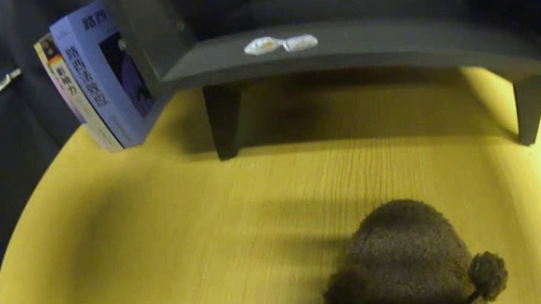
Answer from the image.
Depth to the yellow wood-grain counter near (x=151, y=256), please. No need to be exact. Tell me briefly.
11 in from the camera.
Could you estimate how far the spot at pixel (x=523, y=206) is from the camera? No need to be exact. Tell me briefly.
It's roughly 8 in from the lens.
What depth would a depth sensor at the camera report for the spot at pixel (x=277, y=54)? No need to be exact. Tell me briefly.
Approximately 9 in.
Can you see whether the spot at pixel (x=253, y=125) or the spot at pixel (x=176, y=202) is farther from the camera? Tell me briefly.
The spot at pixel (x=253, y=125) sits farther back.
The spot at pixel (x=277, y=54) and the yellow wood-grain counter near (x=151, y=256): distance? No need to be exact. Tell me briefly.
That's roughly 10 in.
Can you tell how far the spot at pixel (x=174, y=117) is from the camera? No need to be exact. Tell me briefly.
About 18 in.
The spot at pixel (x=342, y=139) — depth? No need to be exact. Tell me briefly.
Roughly 13 in from the viewpoint.
